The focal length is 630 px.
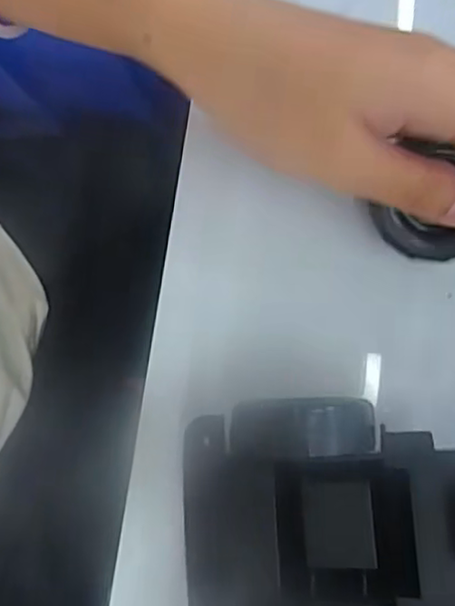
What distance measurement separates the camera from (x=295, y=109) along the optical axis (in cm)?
18.9

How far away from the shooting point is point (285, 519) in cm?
21.3

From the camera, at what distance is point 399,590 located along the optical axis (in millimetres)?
200

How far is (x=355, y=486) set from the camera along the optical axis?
21.1cm

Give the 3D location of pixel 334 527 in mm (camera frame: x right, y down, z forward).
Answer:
(36, 72, 212)

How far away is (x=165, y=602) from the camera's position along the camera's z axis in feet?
0.786

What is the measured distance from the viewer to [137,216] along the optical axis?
1.572ft

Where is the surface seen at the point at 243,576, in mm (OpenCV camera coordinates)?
(6, 87, 214)

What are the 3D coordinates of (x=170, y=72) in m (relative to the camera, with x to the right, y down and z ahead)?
(-0.019, -0.078, 0.207)

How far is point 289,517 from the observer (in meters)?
0.213

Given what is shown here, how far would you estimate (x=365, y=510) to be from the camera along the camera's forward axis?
21.1cm

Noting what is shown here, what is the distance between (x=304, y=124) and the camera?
0.628 feet

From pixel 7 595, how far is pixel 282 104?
80.4 centimetres
